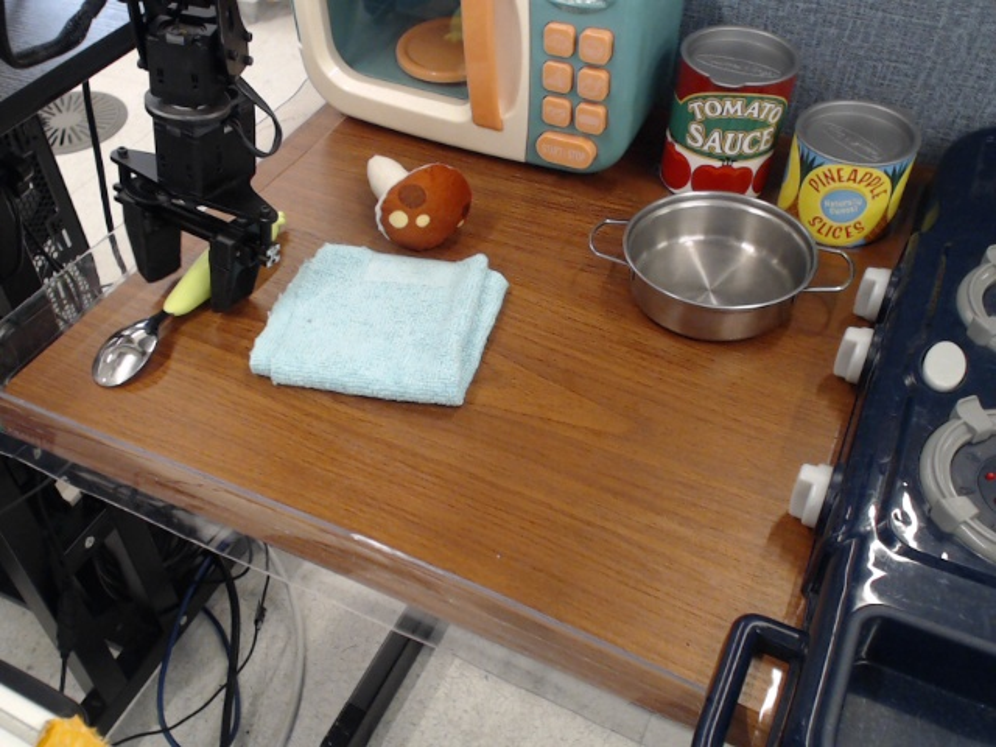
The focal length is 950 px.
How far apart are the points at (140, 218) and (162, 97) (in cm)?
7.5
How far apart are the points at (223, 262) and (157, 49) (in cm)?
10.6
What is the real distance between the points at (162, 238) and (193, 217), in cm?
3.7
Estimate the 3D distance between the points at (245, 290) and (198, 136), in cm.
9.3
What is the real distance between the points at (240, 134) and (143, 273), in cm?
9.9
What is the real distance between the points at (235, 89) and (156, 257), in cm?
10.5
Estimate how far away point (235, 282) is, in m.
0.49
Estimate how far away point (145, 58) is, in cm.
44.7
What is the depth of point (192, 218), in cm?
49.3
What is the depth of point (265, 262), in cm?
48.4
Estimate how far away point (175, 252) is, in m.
0.53
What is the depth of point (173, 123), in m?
0.46
